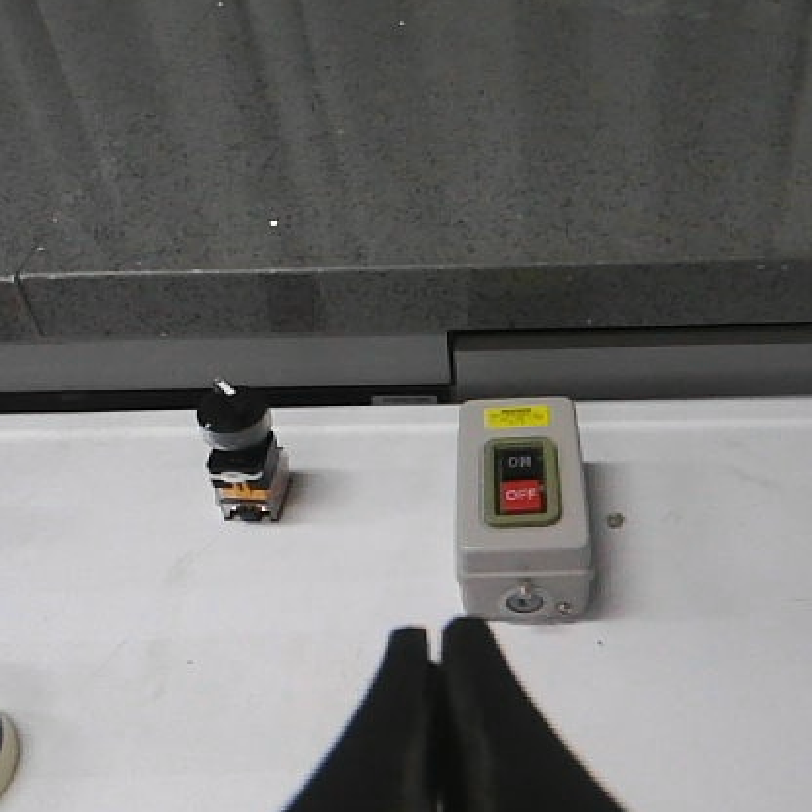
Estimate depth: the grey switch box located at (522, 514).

41 centimeters.

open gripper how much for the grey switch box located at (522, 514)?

6 centimeters.

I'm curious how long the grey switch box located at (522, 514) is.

11 centimeters.

